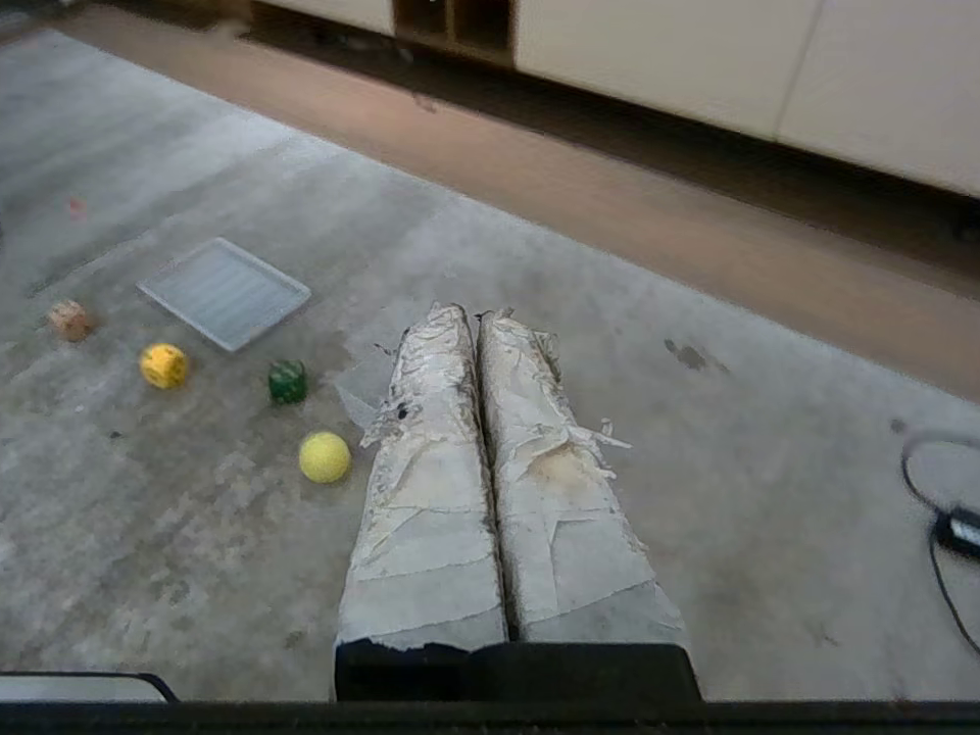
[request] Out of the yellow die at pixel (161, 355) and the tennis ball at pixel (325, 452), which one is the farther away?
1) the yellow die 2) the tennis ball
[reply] 1)
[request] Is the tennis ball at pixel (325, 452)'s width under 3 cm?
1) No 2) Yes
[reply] 1)
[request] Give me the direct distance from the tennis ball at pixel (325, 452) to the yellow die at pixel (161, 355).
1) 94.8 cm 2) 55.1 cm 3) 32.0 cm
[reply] 3)
